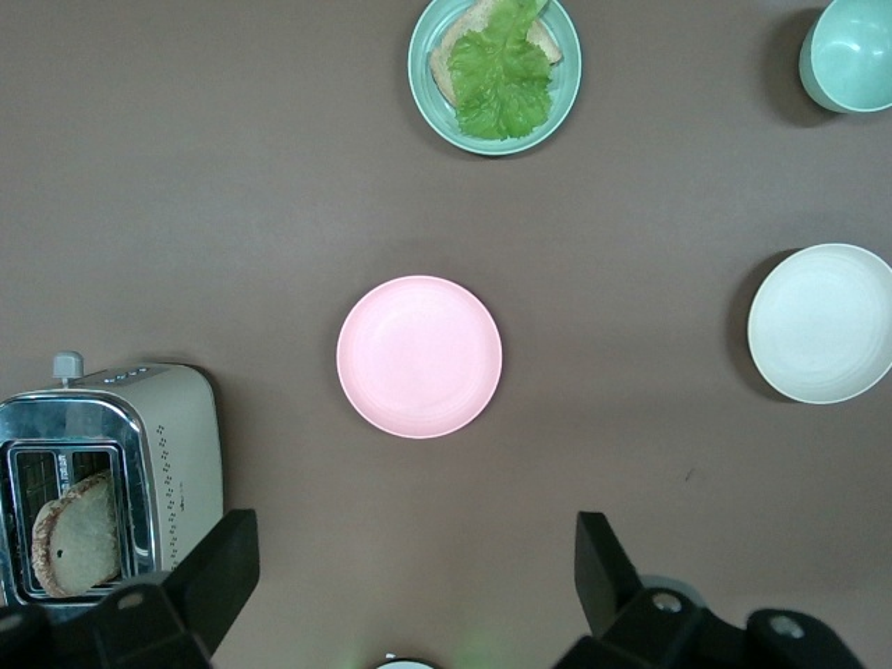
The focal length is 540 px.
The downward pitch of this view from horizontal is 84 degrees.
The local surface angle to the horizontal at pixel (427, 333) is 1 degree.
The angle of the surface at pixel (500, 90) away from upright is 77 degrees.
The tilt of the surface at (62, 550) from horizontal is 64 degrees.
